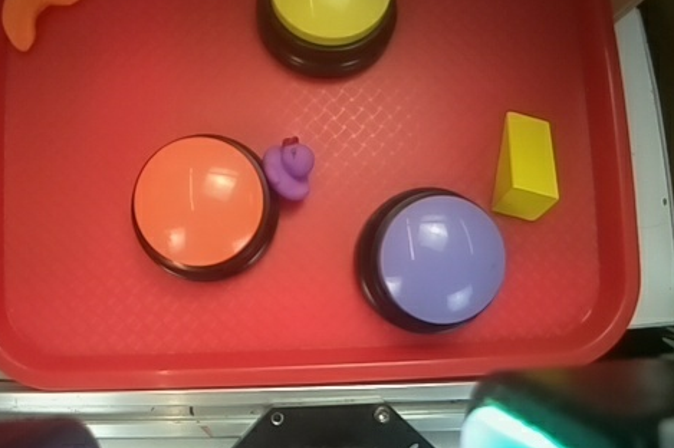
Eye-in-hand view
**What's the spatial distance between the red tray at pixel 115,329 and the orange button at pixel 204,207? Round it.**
The distance is about 9 cm.

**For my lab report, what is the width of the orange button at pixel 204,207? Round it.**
Somewhere near 8 cm.

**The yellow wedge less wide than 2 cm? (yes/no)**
no

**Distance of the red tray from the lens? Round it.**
It's about 28 cm away.

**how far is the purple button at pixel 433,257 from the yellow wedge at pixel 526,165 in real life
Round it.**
About 9 cm apart.

